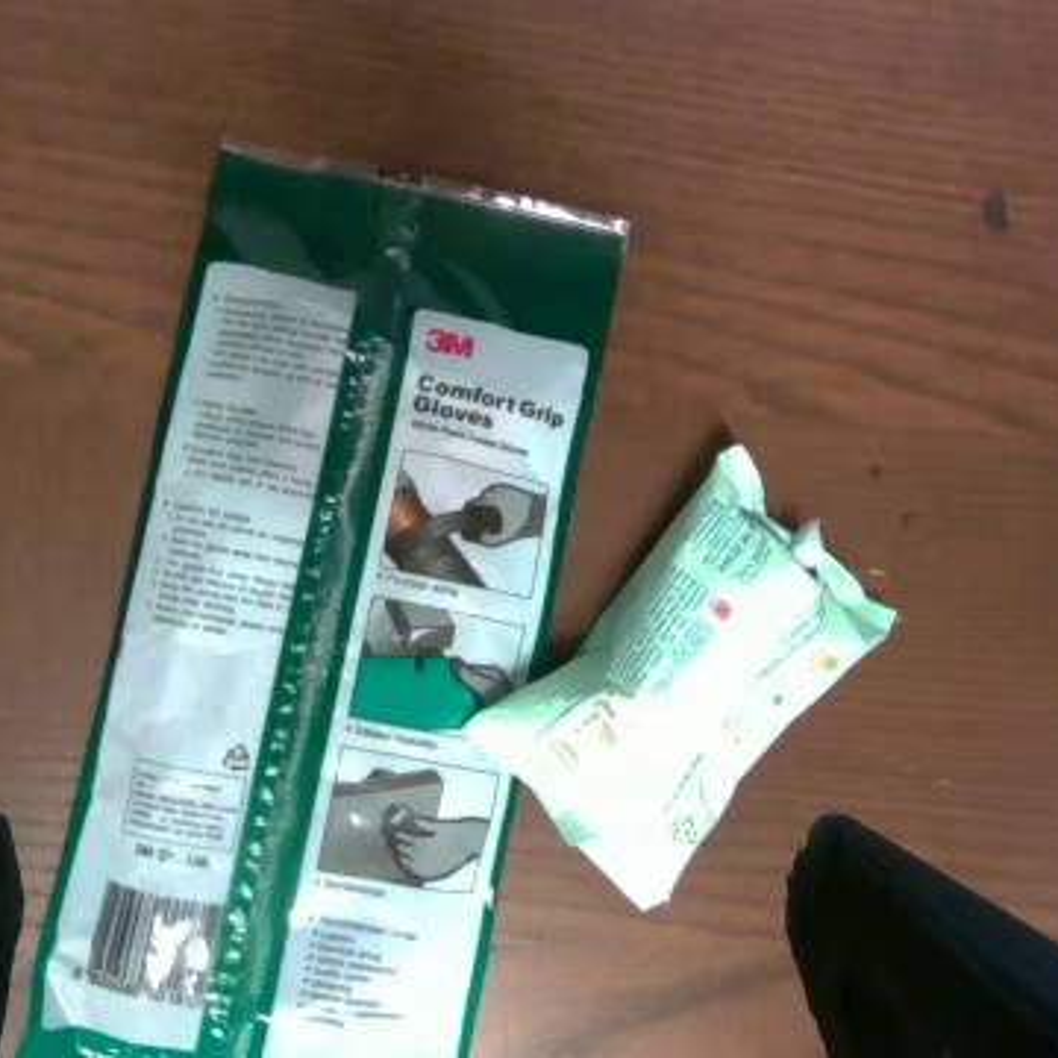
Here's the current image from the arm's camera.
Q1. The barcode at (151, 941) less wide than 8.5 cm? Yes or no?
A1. Yes.

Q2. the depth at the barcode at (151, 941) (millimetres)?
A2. I'd say 278 mm.

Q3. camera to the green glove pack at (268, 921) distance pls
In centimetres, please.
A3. Depth: 28.2 cm.

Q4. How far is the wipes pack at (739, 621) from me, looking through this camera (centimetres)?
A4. That's 28.6 cm.

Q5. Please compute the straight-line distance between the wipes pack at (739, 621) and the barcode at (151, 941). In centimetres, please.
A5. 19.8 cm or so.

